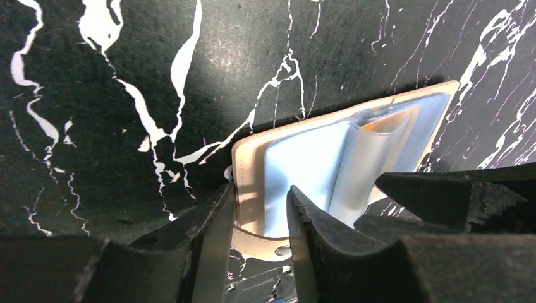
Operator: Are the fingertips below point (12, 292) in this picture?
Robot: no
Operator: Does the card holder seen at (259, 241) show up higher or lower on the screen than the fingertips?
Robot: lower
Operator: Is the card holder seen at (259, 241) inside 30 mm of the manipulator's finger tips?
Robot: no
